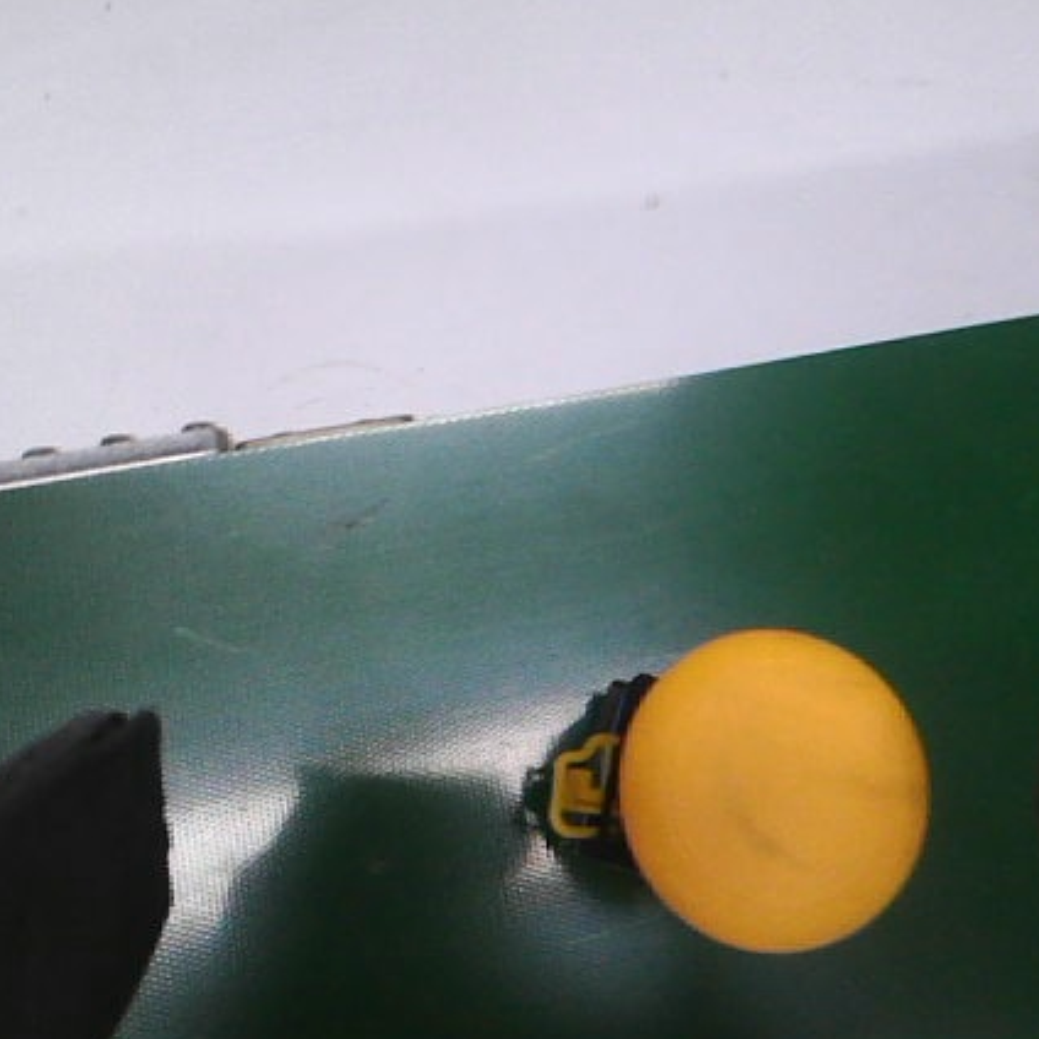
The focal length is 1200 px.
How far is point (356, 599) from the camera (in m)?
0.22
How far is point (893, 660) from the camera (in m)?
0.22
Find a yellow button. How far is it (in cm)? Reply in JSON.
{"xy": [773, 753], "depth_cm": 14.1}
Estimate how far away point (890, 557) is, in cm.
22.8
